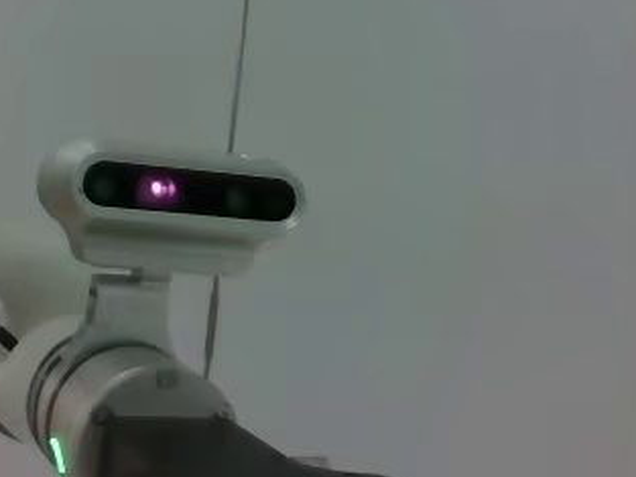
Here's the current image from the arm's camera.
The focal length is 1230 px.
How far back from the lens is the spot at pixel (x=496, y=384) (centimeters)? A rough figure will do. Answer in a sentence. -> The distance between the lens and the spot at pixel (x=496, y=384) is 82cm.
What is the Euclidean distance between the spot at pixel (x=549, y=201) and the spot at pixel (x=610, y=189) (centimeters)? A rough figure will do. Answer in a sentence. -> Measured point to point, the spot at pixel (x=549, y=201) and the spot at pixel (x=610, y=189) are 4cm apart.
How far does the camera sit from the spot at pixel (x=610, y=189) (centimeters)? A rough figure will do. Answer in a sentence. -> Looking through the camera, the spot at pixel (x=610, y=189) is about 82cm away.
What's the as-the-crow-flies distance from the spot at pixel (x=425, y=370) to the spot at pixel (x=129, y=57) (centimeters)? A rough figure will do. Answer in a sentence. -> The 3D distance between the spot at pixel (x=425, y=370) and the spot at pixel (x=129, y=57) comes to 28cm.
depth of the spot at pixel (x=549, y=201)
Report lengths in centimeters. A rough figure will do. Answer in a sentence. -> The camera sees the spot at pixel (x=549, y=201) at a depth of 81cm.
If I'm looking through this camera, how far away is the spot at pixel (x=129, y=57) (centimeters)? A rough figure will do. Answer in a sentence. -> Measured from the camera, the spot at pixel (x=129, y=57) is 75cm away.
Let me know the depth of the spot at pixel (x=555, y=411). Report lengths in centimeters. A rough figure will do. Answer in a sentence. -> The spot at pixel (x=555, y=411) has a depth from the camera of 83cm.
